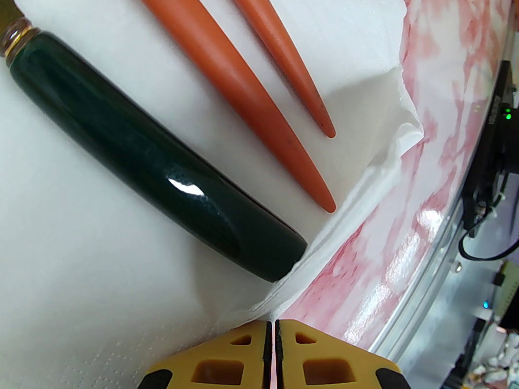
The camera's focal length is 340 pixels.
What would you say the width of the dark knife handle at 121,135 is? roughly 1 cm
Depth to the dark knife handle at 121,135, please. roughly 5 cm
